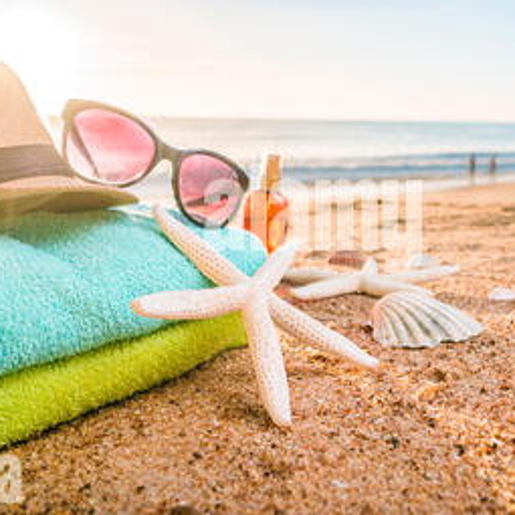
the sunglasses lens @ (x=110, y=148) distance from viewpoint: 17.6 inches
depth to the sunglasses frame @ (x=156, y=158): 17.9 inches
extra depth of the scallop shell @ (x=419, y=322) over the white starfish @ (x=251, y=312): 4.1 inches
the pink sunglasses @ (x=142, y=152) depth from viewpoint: 18.0 inches
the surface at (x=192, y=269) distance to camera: 16.8 inches
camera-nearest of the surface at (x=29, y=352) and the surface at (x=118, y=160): the surface at (x=29, y=352)
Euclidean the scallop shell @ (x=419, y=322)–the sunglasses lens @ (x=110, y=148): 10.3 inches
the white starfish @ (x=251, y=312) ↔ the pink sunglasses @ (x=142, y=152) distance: 5.7 inches
